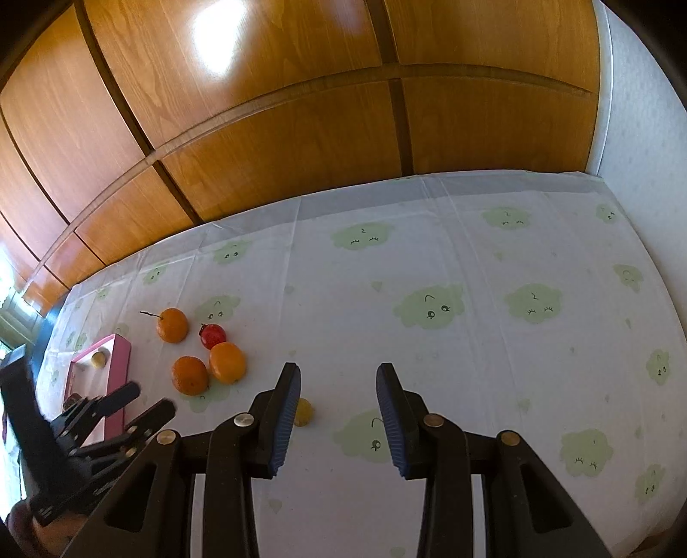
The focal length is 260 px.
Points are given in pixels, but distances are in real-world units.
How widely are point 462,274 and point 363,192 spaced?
0.596ft

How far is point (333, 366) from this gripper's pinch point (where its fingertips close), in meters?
0.09

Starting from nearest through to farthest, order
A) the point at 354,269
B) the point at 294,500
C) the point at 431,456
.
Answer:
the point at 431,456 < the point at 294,500 < the point at 354,269

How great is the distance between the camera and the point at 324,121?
0.30 meters

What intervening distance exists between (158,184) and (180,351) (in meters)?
0.31

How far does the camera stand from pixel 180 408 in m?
0.22

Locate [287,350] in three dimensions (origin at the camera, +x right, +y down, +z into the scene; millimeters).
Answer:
(-47, 46, 235)

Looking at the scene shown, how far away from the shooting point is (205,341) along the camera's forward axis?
9.54 inches

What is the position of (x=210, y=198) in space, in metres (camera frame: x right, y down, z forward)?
(-0.221, -0.174, 0.393)

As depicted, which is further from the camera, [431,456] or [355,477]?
[355,477]

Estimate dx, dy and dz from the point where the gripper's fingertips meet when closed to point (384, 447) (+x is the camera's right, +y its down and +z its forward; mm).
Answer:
(33, 72, 41)

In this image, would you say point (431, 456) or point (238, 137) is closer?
point (431, 456)

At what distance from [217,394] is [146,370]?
0.13 m

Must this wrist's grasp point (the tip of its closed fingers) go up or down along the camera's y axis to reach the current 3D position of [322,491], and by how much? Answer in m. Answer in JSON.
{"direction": "down", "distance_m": 0.107}

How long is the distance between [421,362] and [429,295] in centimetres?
6.5

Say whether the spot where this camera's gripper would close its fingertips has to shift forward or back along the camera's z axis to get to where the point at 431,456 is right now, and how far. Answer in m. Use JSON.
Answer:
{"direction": "back", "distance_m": 0.068}

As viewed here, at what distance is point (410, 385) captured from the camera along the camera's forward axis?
192mm

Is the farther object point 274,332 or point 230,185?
point 230,185

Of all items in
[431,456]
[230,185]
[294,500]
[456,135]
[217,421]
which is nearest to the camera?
[431,456]

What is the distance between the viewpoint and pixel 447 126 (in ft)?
0.95

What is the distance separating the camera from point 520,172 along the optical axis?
0.991ft

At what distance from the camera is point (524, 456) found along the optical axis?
52 millimetres

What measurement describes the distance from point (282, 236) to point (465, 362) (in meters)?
0.26

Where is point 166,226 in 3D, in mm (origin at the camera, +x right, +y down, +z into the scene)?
(-343, -146, 430)

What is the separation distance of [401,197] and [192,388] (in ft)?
1.07

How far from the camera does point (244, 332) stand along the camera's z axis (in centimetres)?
25.8

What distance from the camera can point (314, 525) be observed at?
0.468ft
